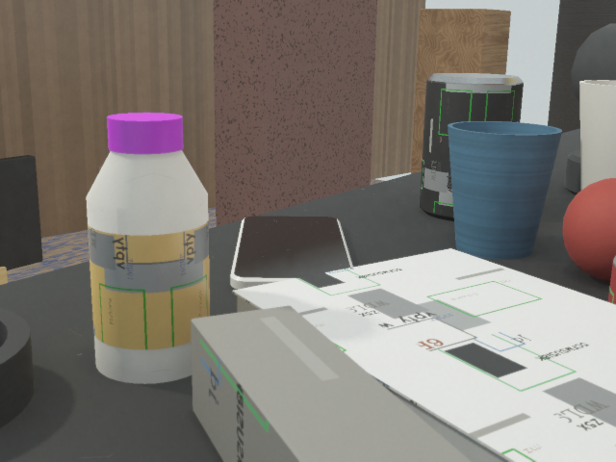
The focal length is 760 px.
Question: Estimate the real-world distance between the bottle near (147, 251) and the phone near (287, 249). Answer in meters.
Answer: about 0.185 m

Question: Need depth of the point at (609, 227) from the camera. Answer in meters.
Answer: about 0.421 m

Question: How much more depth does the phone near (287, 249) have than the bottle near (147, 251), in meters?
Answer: about 0.178 m

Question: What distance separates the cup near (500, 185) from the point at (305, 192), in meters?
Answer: about 1.766 m

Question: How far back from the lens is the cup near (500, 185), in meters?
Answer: about 0.472 m

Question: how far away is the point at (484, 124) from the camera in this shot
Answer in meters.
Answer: about 0.526 m

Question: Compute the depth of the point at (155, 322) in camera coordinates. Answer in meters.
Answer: about 0.305 m

